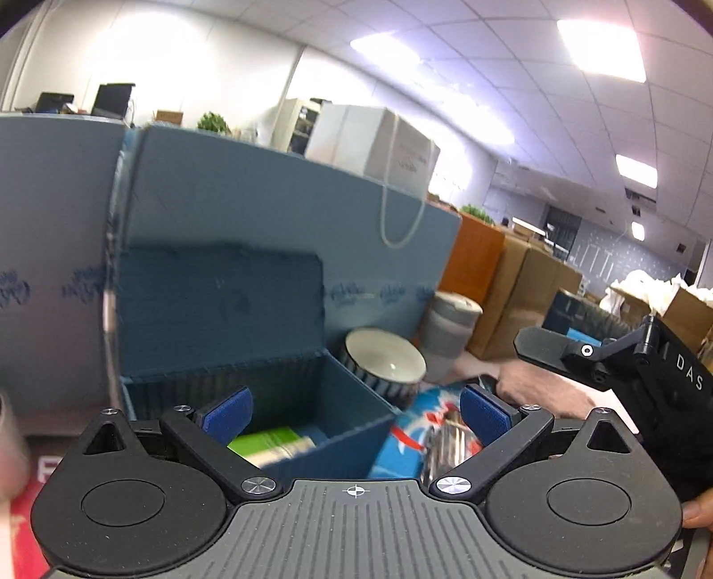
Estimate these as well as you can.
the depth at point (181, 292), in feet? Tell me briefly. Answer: Its depth is about 0.8 ft.
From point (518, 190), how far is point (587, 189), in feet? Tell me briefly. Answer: They're about 4.4 ft apart.
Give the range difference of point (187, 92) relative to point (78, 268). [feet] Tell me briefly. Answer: Estimated 7.9 ft.
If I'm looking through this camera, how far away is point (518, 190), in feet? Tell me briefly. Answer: Estimated at 17.6 ft.
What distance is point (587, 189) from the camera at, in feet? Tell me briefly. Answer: About 14.6 ft.
